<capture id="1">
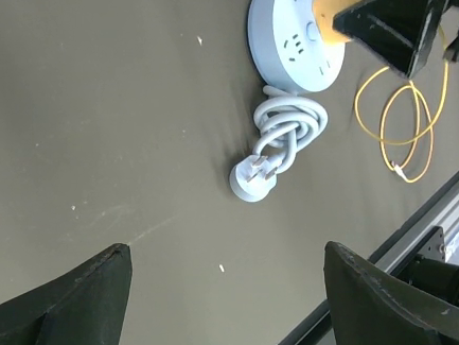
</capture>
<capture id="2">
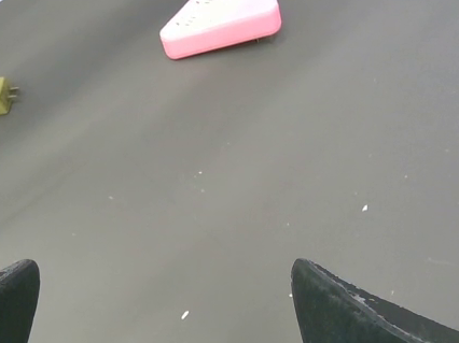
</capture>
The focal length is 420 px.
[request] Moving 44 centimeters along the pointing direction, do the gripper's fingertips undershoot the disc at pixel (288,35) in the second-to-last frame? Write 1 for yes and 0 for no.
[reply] 0
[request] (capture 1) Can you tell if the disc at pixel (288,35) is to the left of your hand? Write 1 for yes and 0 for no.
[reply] 0
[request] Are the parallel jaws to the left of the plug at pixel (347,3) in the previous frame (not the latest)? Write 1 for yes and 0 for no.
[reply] 1
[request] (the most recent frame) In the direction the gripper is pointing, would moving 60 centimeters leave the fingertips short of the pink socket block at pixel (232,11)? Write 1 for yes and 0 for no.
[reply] 0
